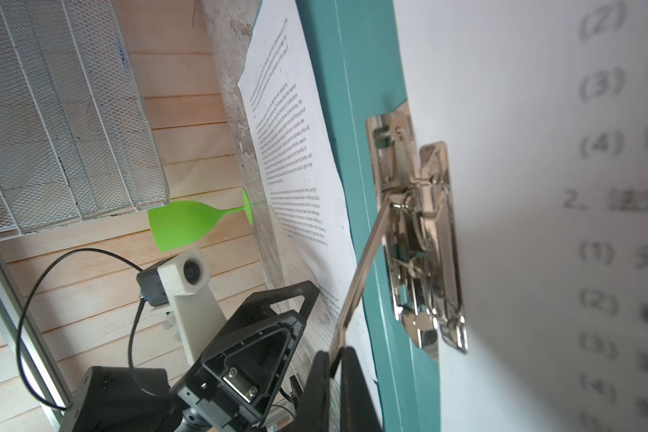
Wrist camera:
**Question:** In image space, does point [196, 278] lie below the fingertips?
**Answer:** nope

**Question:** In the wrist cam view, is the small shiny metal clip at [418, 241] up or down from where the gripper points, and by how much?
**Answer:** 41 mm up

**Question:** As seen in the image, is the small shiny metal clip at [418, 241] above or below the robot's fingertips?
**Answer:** above

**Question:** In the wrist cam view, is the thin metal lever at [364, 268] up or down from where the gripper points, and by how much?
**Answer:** 30 mm up

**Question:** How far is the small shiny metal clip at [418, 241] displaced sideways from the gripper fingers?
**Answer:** 33 mm to the right

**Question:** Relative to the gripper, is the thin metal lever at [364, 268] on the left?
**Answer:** nope

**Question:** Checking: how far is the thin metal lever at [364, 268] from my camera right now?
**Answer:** ~93 mm

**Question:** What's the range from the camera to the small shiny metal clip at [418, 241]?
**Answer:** ~89 mm

